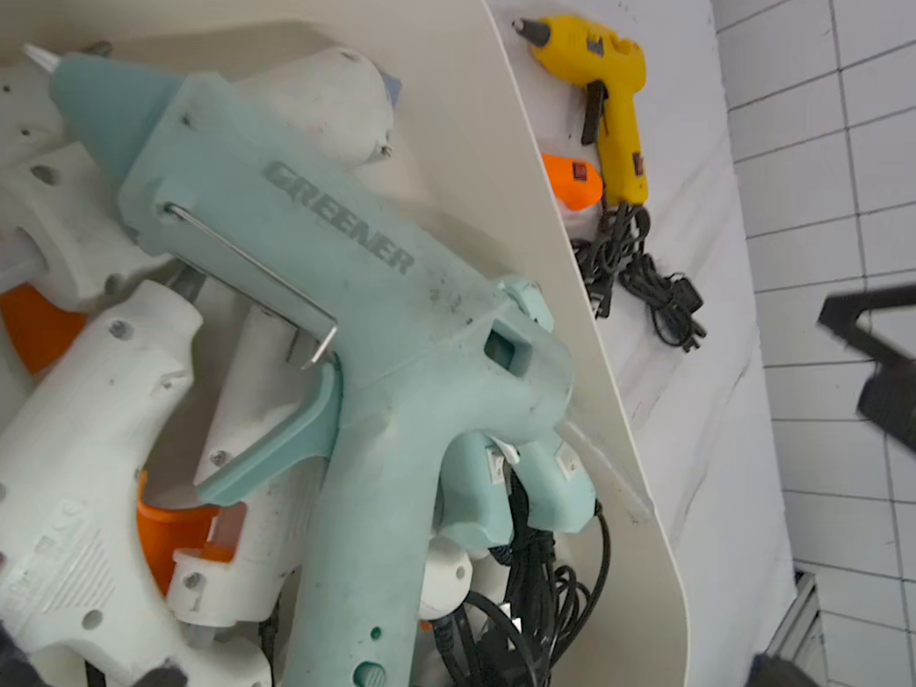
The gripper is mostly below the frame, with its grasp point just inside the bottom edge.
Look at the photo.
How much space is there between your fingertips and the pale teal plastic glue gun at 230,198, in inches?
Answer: 4.3
